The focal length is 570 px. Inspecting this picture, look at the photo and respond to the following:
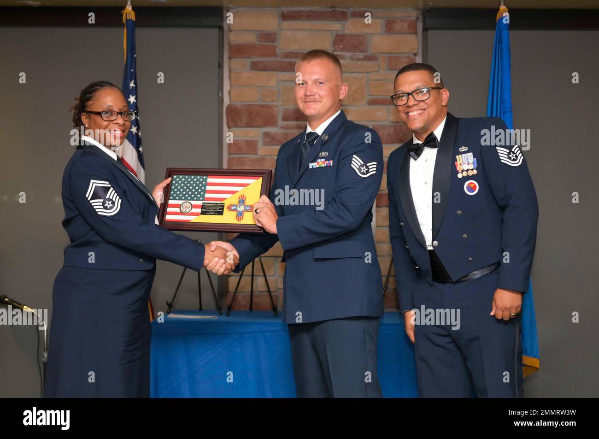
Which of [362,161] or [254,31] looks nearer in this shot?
[362,161]

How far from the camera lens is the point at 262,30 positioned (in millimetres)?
3605

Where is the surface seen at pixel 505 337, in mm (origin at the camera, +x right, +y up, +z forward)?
(837, -479, 2303)

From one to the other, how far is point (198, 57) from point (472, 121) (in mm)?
1958

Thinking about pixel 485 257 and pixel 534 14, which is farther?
pixel 534 14

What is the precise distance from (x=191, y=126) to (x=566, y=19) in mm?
2566

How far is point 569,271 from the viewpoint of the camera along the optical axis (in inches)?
146

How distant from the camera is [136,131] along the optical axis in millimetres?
3395

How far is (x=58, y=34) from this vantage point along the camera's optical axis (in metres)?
3.72

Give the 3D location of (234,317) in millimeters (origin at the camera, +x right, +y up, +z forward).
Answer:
(-361, -547, 3158)

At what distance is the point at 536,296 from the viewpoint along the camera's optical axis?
3.68 meters

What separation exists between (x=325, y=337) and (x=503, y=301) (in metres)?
0.73

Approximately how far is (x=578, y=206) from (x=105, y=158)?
2977 mm

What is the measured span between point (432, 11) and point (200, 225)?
85.9 inches

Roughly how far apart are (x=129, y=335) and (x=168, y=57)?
6.88 ft

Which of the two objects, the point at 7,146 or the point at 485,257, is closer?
the point at 485,257

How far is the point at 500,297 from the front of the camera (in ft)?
7.44

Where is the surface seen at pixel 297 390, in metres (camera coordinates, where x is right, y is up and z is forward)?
(-0.01, -0.76, 2.51)

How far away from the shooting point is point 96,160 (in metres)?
2.35

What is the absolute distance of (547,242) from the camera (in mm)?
3711

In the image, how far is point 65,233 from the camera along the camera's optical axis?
3.73m
